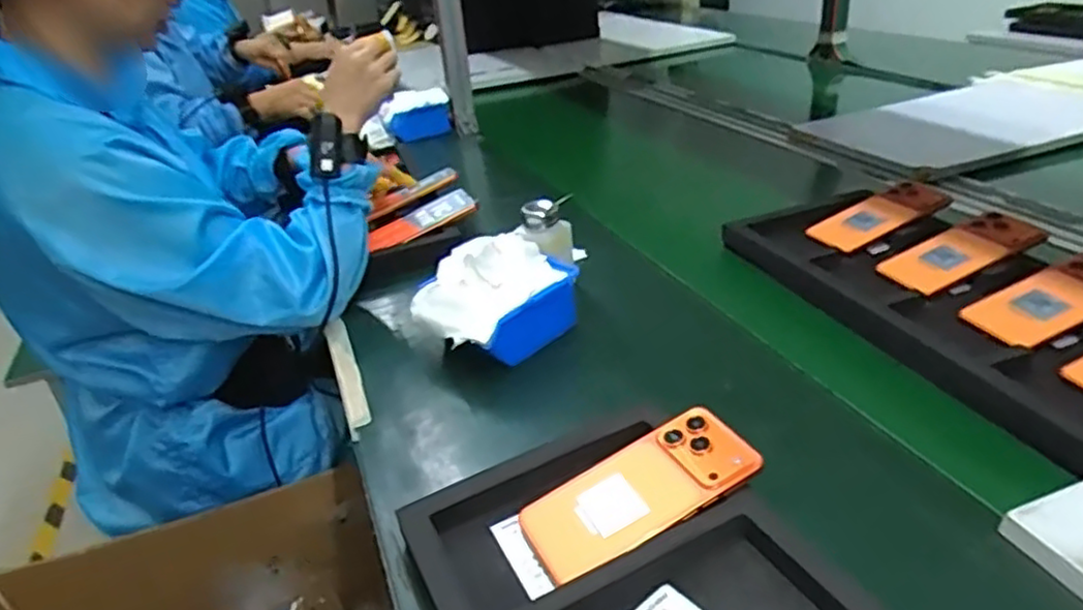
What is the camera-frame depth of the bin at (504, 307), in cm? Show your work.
Edges: (440, 261), (564, 334)
Physical size across the view ≈ 14.8 cm
Size in pixels = √((564 - 440)² + (334 - 261)²) = 144 px
Focal length ≈ 710 px
Distance = focal length × physical size / size in pixels = 710 × 14.8 / 144 = 73.0 cm
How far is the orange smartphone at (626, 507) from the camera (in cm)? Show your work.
Edges: (535, 555), (738, 434)
Physical size across the view ≈ 16.4 cm
Size in pixels = √((738 - 535)² + (555 - 434)²) = 236 px
Distance = focal length × physical size / size in pixels = 710 × 16.4 / 236 = 49.3 cm
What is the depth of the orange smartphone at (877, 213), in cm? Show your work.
Edges: (821, 244), (935, 188)
Physical size across the view ≈ 15.4 cm
Size in pixels = √((935 - 821)² + (244 - 188)²) = 127 px
Distance = focal length × physical size / size in pixels = 710 × 15.4 / 127 = 86.1 cm
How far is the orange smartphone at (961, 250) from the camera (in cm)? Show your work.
Edges: (875, 270), (1047, 235)
Physical size across the view ≈ 18.7 cm
Size in pixels = √((1047 - 875)² + (270 - 235)²) = 176 px
Distance = focal length × physical size / size in pixels = 710 × 18.7 / 176 = 75.4 cm
